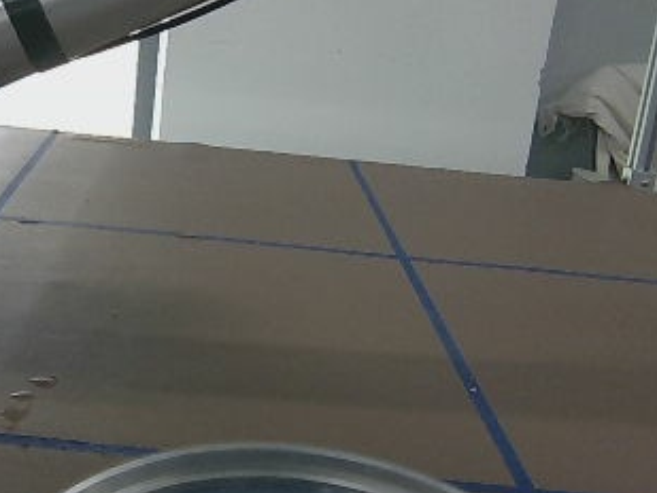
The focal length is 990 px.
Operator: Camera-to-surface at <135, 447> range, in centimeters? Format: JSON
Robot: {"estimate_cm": 56.3}
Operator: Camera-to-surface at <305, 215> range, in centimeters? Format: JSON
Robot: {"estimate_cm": 106.2}
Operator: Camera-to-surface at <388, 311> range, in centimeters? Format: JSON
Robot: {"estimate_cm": 82.6}
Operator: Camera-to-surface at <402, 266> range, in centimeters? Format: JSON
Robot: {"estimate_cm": 94.7}
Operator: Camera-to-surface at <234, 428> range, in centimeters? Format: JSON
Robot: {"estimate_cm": 60.3}
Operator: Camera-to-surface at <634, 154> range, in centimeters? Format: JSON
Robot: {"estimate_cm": 139.8}
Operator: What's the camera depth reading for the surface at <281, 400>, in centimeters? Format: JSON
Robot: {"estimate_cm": 64.9}
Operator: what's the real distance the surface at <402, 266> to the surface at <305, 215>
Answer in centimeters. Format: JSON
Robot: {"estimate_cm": 15.7}
